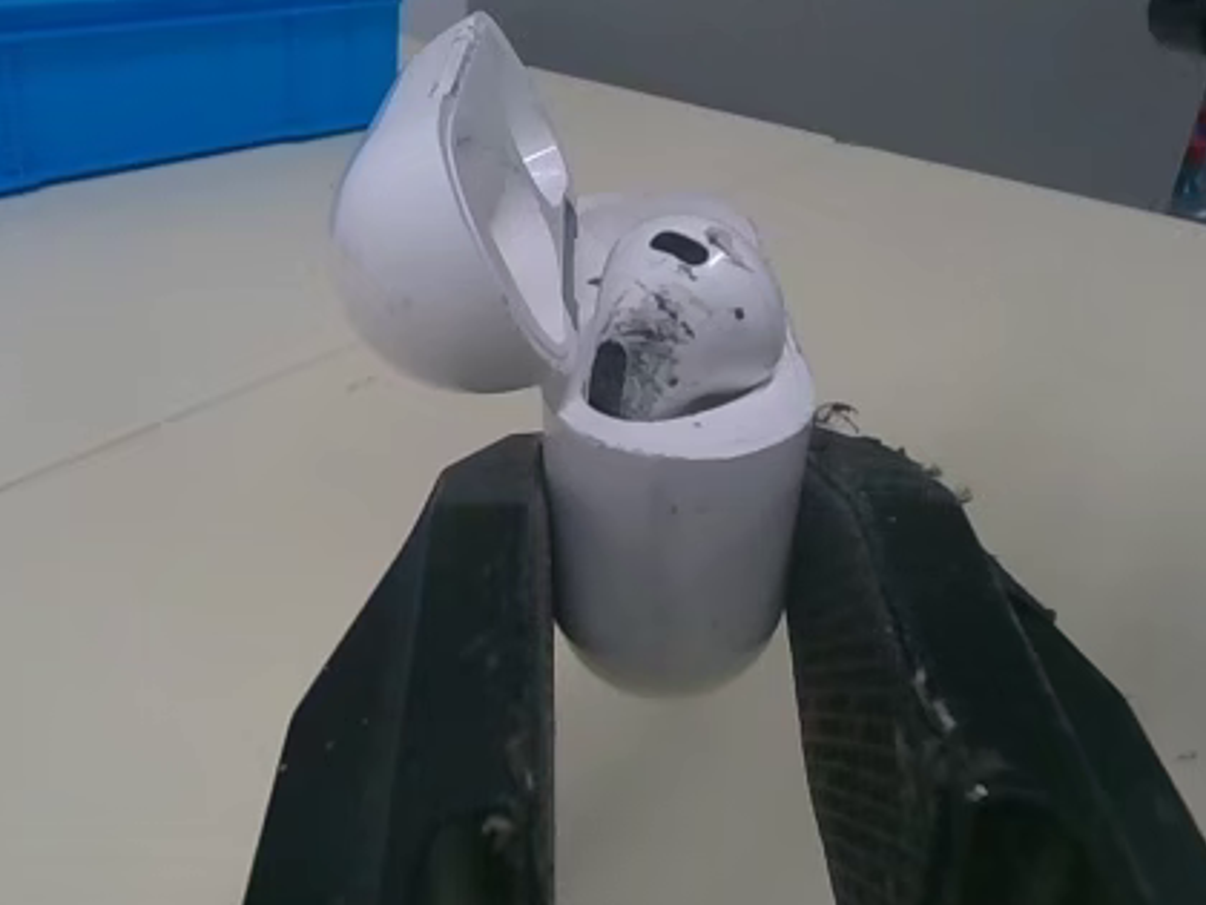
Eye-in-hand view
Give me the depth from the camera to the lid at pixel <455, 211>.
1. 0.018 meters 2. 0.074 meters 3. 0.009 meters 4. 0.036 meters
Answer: 2.
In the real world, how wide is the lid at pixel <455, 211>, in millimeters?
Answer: 18 millimeters
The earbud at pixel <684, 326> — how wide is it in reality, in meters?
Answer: 0.013 meters
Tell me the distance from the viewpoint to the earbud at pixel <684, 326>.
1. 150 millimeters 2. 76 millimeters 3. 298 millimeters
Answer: 2.
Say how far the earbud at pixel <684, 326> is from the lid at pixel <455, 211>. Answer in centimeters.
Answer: 1.7 centimeters
